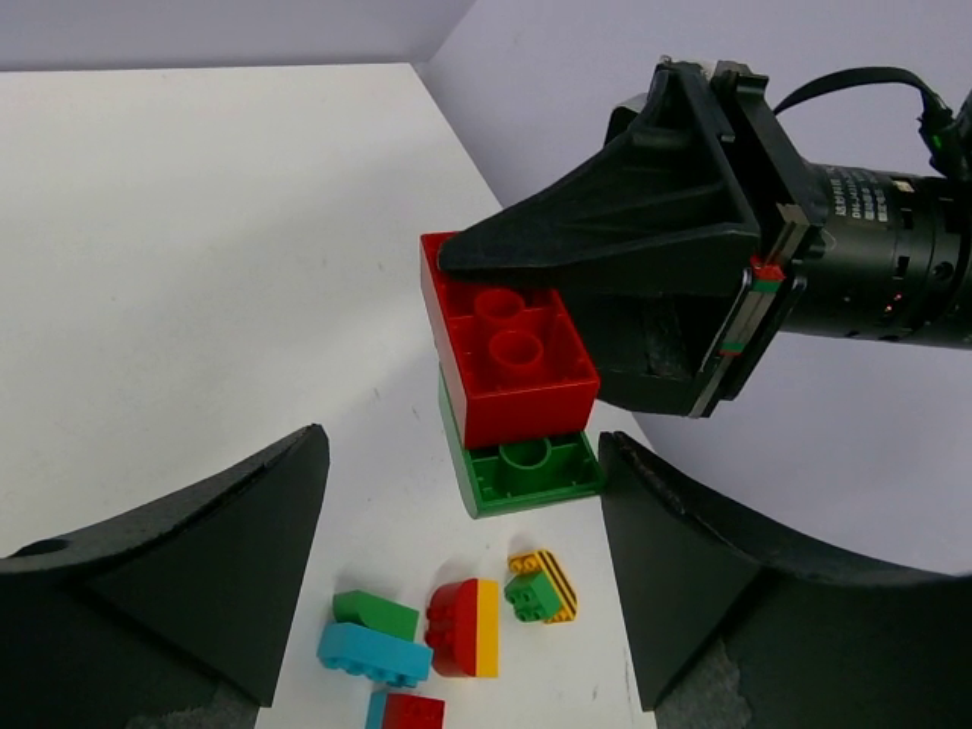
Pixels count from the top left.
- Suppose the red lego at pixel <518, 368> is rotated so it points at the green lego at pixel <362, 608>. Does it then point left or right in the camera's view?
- Left.
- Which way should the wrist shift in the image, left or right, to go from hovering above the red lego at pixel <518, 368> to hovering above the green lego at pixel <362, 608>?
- Left.
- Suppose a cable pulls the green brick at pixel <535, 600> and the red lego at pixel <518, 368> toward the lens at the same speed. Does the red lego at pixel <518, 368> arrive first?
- Yes.
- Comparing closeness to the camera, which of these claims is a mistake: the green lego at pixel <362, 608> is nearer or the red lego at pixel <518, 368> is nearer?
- The green lego is nearer.
